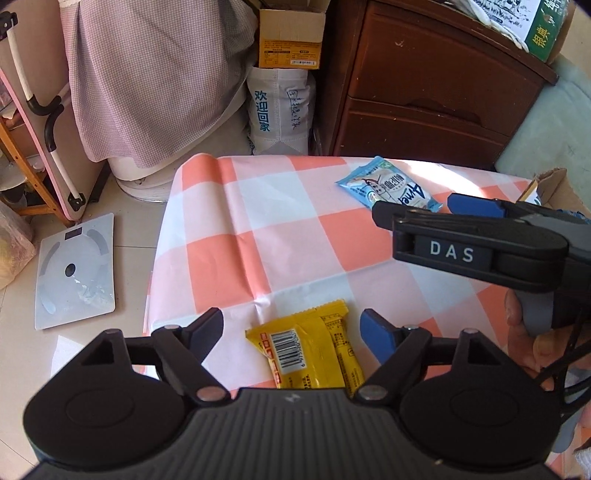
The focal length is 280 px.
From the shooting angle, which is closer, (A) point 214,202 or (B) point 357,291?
(B) point 357,291

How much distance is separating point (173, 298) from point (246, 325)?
0.058 meters

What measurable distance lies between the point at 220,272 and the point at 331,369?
10.2 centimetres

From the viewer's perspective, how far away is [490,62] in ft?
1.035

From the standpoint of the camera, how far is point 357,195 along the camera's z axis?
0.238m

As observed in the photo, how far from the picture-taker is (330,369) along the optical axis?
0.154 metres

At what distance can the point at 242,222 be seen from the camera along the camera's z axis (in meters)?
0.220

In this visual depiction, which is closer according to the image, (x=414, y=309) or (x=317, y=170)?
(x=414, y=309)

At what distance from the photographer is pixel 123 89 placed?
0.344 m

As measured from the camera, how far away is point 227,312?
181 millimetres

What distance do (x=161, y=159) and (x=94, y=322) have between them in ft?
1.194

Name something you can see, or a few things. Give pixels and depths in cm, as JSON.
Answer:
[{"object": "bathroom scale", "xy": [76, 269], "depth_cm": 49.0}, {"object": "checked tablecloth", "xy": [281, 236], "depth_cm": 21.5}, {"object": "yellow snack packet", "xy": [310, 350], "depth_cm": 16.0}]

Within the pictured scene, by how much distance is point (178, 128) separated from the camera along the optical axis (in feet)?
1.532

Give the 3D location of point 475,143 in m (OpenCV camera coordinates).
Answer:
(0.422, -0.241, 0.500)

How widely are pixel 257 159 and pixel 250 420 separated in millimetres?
247

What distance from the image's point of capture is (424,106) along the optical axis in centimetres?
43.8

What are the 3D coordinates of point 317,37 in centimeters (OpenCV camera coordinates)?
(4.9, -40.4, 41.3)

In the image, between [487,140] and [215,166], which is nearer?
[215,166]
